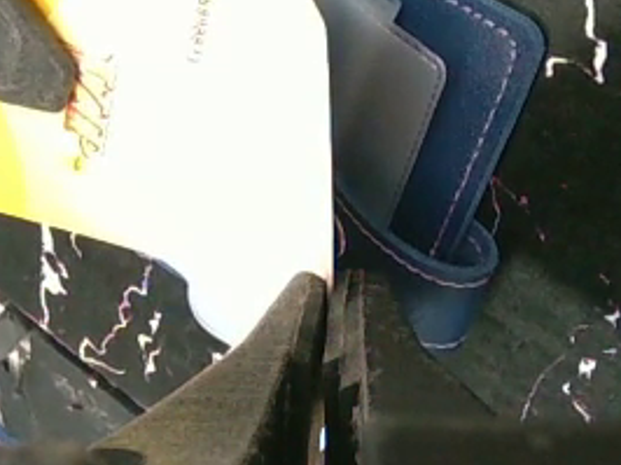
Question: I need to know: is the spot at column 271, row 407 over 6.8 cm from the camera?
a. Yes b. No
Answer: a

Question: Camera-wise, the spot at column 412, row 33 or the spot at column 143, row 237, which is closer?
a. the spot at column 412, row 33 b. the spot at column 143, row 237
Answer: a

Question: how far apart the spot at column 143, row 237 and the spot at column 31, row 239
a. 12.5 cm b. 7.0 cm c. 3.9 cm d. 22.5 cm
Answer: b

